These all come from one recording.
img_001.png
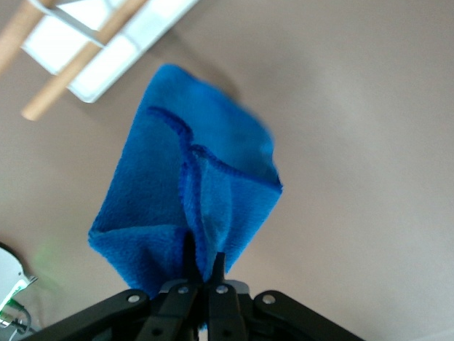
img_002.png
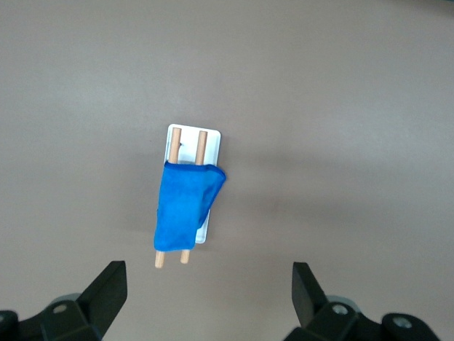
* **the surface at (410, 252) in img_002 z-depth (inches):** 25
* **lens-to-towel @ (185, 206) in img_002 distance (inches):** 19
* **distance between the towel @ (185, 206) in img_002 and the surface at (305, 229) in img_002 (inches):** 11
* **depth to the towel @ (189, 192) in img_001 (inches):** 8
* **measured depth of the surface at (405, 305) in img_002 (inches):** 25
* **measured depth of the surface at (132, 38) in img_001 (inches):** 14
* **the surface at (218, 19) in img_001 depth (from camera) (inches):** 13
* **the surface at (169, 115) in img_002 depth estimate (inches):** 23
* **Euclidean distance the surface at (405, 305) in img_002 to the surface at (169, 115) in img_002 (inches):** 27
